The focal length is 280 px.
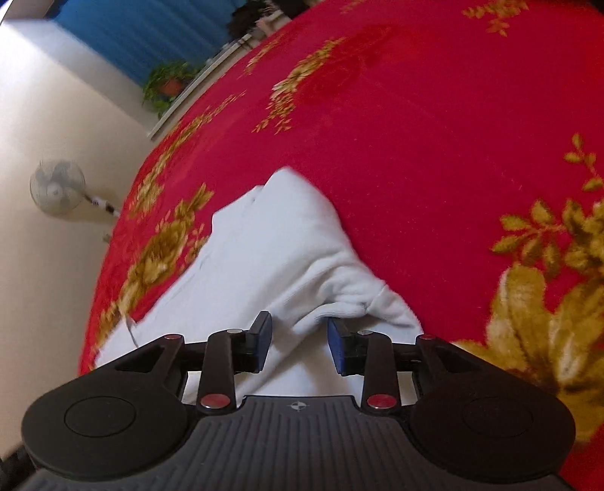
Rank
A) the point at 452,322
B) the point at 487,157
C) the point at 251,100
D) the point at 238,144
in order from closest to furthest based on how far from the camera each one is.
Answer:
1. the point at 452,322
2. the point at 487,157
3. the point at 238,144
4. the point at 251,100

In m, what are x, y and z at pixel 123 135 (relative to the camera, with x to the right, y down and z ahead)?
(-1.217, -0.808, 1.561)

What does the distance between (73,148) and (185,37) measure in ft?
4.05

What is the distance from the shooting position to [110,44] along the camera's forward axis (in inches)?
57.95

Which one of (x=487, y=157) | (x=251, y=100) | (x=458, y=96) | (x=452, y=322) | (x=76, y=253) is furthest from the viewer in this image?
(x=76, y=253)

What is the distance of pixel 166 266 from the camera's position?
0.42 m

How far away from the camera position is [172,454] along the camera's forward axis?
1.53 inches

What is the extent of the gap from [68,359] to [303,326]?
1738mm

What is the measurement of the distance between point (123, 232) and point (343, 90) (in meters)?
0.82

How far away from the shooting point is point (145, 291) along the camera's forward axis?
43.7cm

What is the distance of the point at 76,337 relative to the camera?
124.5cm

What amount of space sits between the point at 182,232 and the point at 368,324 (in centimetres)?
37.9

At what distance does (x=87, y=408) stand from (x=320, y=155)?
0.30 meters

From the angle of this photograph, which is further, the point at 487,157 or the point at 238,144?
the point at 238,144

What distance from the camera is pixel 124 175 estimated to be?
1.73m

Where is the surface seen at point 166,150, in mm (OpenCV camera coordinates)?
(-524, -403, 981)

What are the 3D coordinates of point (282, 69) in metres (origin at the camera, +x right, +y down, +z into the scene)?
(-0.041, -0.448, 0.589)

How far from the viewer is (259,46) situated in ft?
3.43

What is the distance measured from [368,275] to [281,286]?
0.157 ft

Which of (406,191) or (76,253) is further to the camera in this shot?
(76,253)

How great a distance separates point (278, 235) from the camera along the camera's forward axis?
16.9 cm

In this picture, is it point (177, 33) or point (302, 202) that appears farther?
point (177, 33)

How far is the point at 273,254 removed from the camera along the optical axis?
6.48 inches
